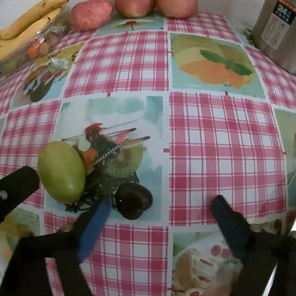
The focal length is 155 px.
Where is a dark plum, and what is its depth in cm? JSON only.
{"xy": [133, 200], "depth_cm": 10.0}
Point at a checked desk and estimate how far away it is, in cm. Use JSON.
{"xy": [220, 144], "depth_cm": 12.8}
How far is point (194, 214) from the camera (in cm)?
11.4
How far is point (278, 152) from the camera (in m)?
0.125
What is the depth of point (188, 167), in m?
0.123
